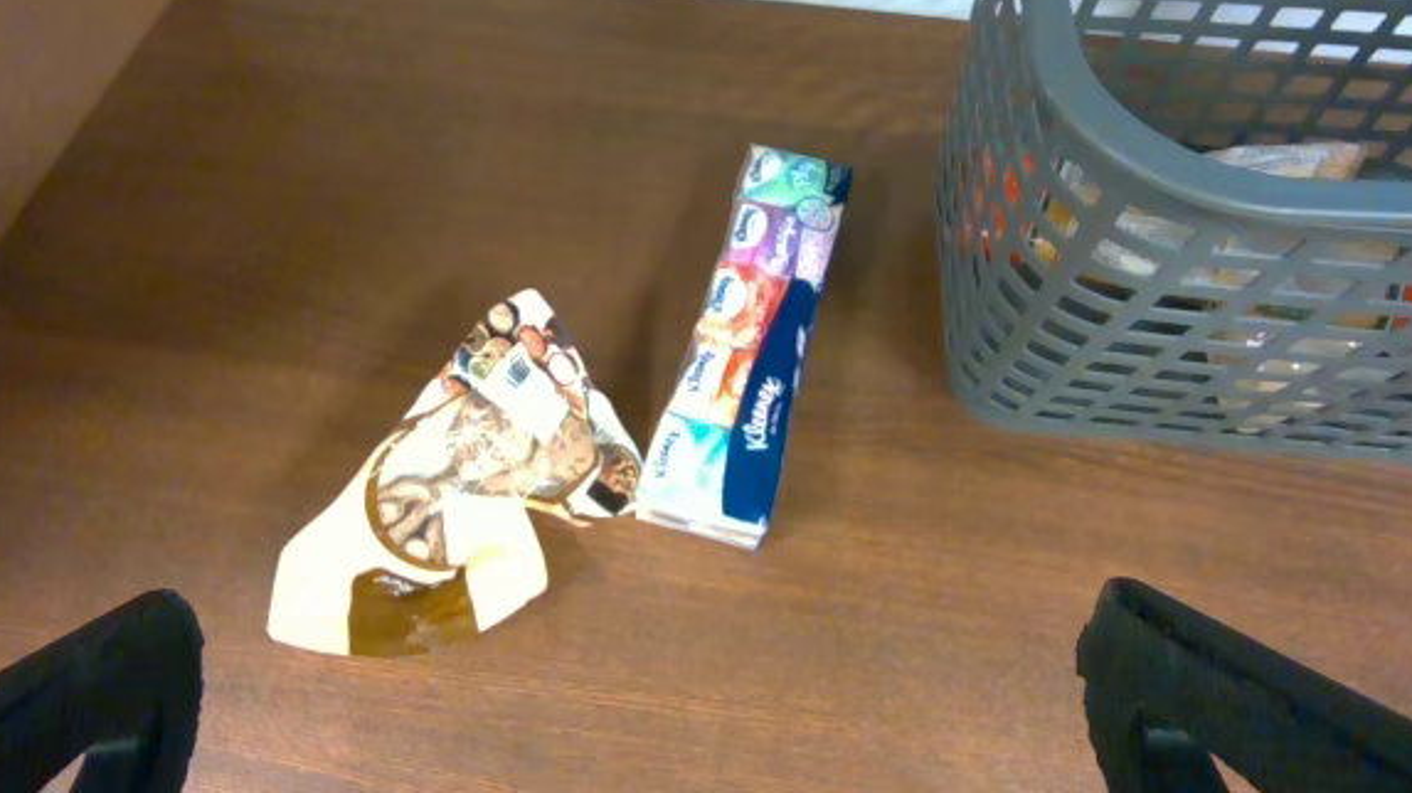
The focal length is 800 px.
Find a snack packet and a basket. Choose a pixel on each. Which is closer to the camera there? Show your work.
Snack packet: at (715, 451), depth ≈ 44.1 cm
Basket: at (1253, 326), depth ≈ 33.3 cm
Compare the depths: 33.3 < 44.1
Closer: basket
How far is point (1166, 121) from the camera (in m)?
0.561
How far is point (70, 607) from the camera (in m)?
0.455
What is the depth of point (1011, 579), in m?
0.465
